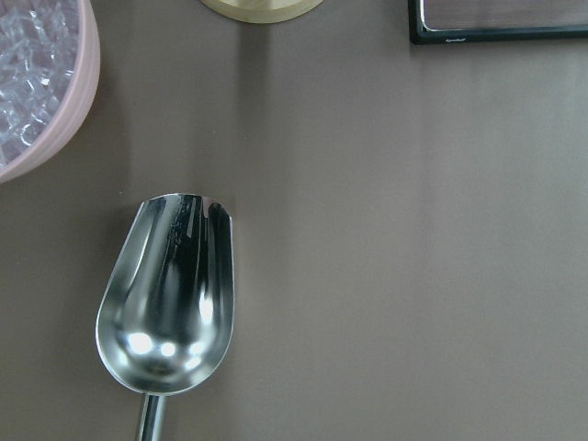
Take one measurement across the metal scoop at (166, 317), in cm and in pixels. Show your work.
True size ≈ 14.9 cm
Endpoints: (143, 392), (205, 197)
Apparent size = √((205 - 143)² + (392 - 197)²) = 205 px
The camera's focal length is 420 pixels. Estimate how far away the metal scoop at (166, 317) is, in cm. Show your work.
Depth = focal length × true size / apparent size = 420 × 14.9 / 205 = 30.5 cm
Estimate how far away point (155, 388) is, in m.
0.300
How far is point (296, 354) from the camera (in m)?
0.353
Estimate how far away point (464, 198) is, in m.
0.354
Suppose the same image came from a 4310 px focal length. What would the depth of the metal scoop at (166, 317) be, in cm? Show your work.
Depth = focal length × true size / apparent size = 4310 × 14.9 / 205 = 313.3 cm
